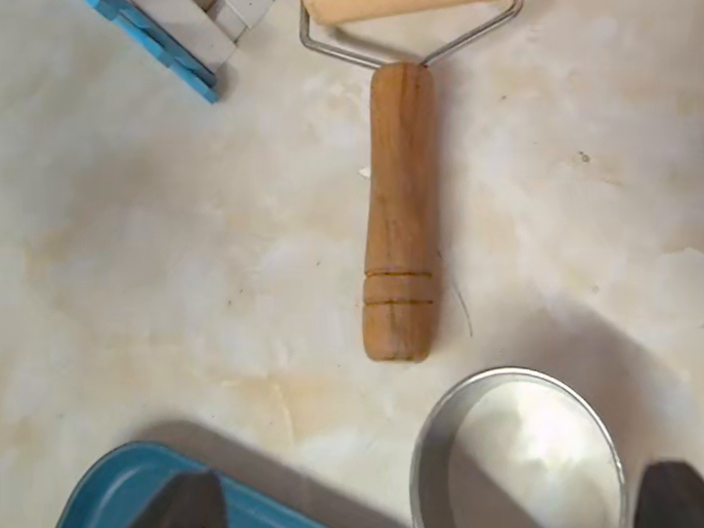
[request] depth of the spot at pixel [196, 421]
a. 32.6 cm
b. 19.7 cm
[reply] a. 32.6 cm
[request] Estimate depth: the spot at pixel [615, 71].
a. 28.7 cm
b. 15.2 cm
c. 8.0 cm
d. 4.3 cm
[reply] a. 28.7 cm
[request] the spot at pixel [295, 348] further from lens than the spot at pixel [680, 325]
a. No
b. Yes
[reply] b. Yes
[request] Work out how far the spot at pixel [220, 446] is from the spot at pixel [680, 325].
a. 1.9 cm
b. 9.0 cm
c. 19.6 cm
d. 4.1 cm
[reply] c. 19.6 cm
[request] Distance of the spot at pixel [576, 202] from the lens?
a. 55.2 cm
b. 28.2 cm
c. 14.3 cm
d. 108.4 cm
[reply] b. 28.2 cm
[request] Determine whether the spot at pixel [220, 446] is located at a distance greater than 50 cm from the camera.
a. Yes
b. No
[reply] b. No
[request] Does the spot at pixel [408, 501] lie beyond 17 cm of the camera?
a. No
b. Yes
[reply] b. Yes
